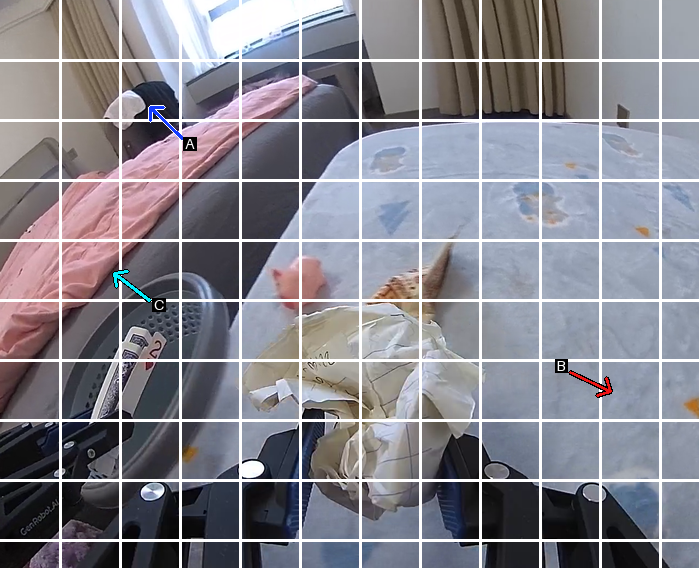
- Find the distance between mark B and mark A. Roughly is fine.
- approx. 220 centimeters
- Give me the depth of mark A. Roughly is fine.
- approx. 151 centimeters
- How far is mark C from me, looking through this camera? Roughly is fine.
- approx. 42 centimeters
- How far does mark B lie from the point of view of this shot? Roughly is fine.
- approx. 14 centimeters
